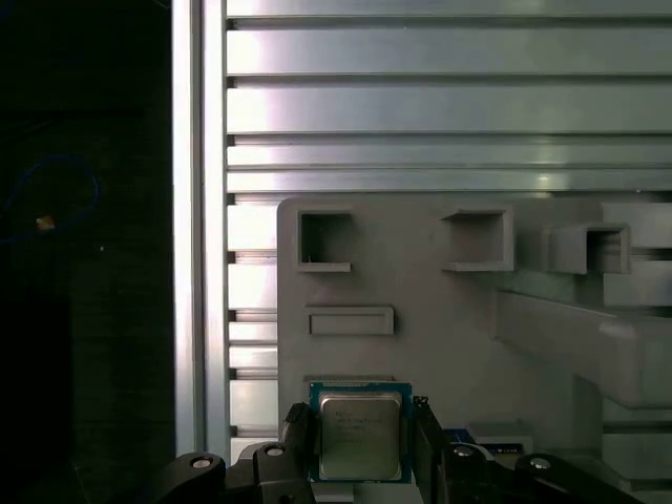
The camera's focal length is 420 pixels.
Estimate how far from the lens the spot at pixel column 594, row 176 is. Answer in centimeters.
Around 28.3 cm.

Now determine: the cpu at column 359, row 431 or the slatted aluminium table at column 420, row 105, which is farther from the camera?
The slatted aluminium table.

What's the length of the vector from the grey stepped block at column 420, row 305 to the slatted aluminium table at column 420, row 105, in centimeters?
Around 13.6 cm.

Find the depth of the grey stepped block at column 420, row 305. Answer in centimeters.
Around 27.7 cm.

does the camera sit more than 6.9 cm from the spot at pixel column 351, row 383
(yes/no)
Yes.

